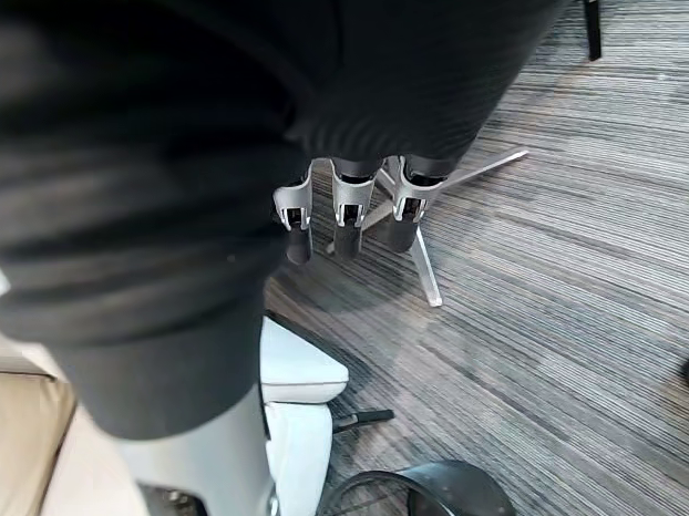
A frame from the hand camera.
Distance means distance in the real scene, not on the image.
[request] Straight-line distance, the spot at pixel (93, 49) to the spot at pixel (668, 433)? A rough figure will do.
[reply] 26 inches
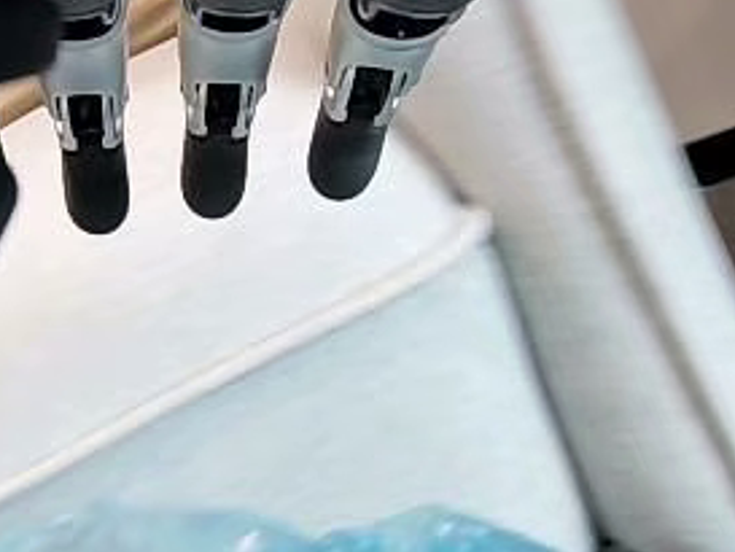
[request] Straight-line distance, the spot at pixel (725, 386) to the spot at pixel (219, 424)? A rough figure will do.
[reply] 7 inches
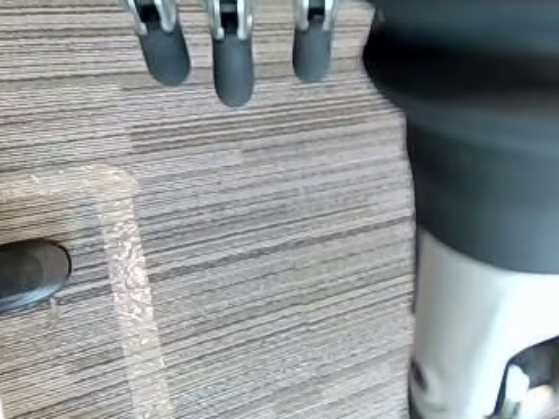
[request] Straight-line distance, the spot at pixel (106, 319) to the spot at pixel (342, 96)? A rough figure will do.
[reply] 17 inches
